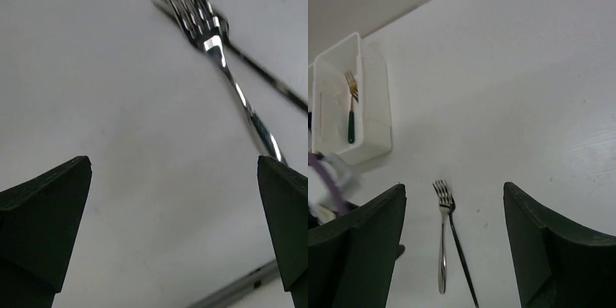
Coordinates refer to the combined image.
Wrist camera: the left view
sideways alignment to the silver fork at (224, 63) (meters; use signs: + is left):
-0.039
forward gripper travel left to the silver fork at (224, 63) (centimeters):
11.1
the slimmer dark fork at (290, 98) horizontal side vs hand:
right
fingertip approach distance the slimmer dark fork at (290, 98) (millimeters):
95
